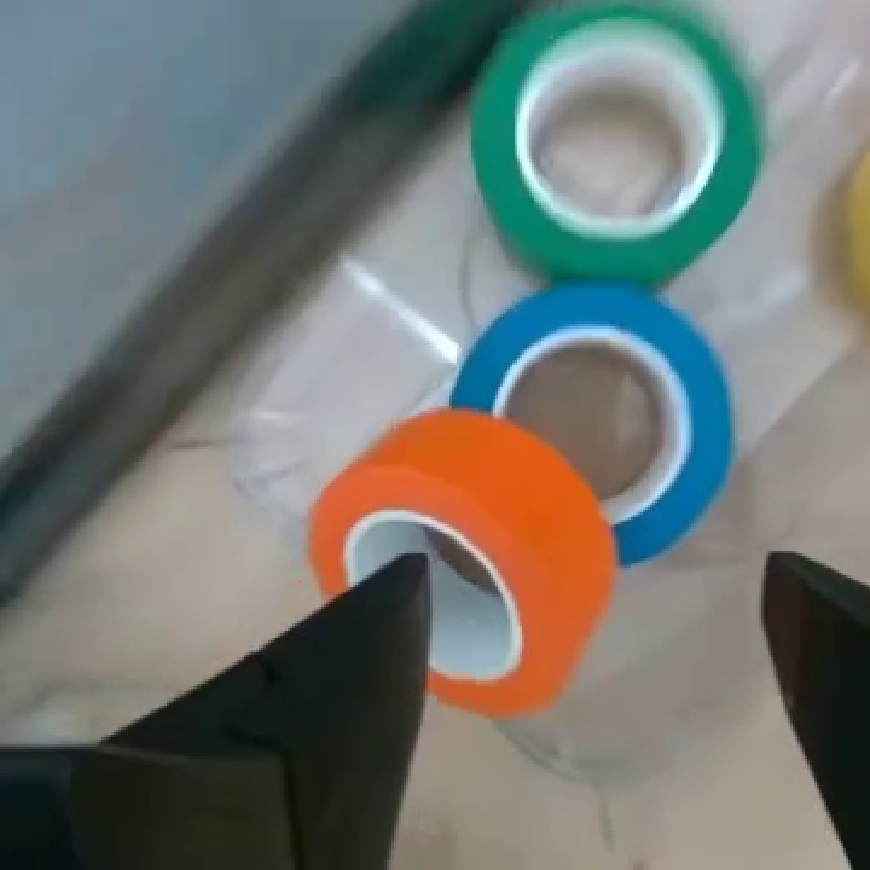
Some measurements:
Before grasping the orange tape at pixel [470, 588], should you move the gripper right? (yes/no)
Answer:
no
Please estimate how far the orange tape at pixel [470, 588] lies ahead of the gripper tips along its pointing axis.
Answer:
roughly 4.0cm
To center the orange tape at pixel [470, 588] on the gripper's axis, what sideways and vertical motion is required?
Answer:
2.0cm to the left; 2.5cm down
